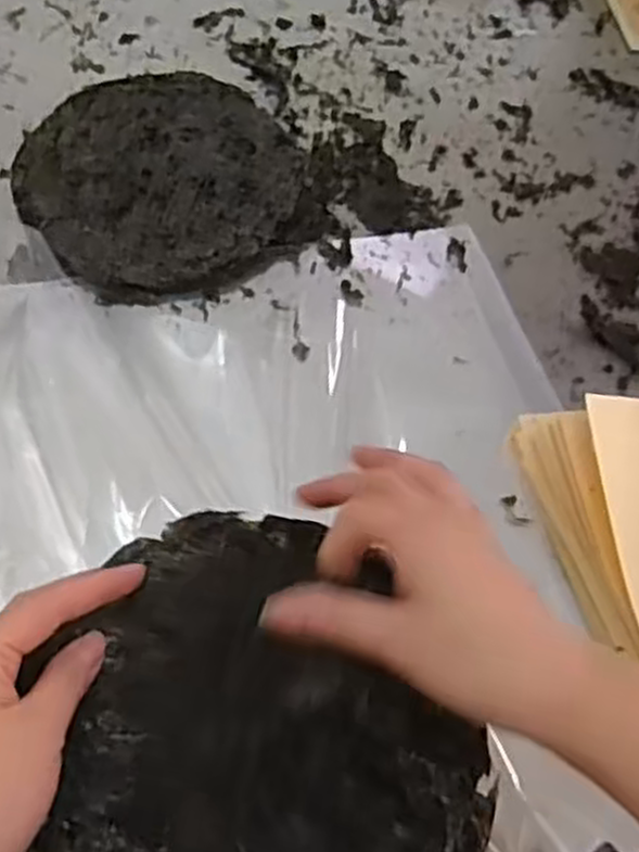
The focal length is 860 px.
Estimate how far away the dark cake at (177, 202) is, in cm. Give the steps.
Edge pixels: (10, 187), (305, 187)
Physical span ≈ 21.2 cm
Span in pixels = 305 − 10 = 295 px
Distance from the camera = focal length × physical span / span in pixels = 860 × 21.2 / 295 = 61.8 cm
